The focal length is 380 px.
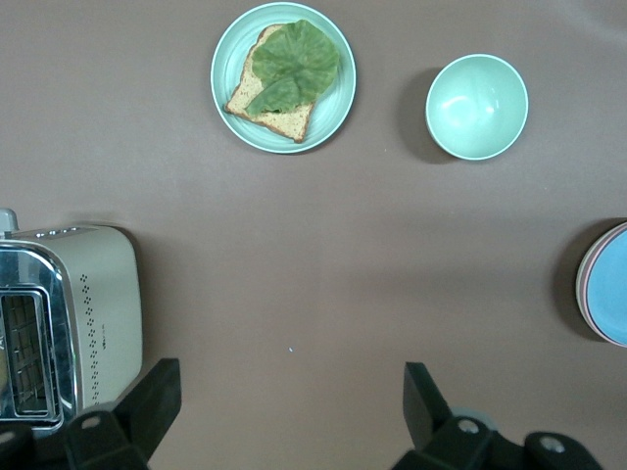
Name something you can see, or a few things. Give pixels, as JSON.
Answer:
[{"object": "blue dish", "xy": [616, 295]}]

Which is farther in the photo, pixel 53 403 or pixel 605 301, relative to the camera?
pixel 605 301

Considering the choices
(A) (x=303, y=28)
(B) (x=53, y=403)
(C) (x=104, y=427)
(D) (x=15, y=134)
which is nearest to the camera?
(C) (x=104, y=427)

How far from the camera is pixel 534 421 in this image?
0.615 metres

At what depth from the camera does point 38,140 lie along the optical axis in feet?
1.799

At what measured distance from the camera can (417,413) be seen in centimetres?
12.8

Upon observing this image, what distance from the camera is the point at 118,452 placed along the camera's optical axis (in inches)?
3.52

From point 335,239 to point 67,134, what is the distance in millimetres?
421

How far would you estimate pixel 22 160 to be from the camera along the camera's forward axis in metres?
0.552

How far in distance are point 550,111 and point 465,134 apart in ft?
0.433

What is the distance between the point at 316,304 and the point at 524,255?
326mm

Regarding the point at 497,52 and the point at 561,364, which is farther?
the point at 561,364

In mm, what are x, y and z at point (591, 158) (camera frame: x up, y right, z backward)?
(120, 407, -557)

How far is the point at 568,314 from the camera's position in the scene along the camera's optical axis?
0.591 meters

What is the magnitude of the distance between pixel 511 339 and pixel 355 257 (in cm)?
28.3

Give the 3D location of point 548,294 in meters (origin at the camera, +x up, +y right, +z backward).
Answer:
(-0.086, 0.360, -0.586)

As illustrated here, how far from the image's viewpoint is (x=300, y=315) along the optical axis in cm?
58.7

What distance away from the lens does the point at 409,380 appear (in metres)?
0.141
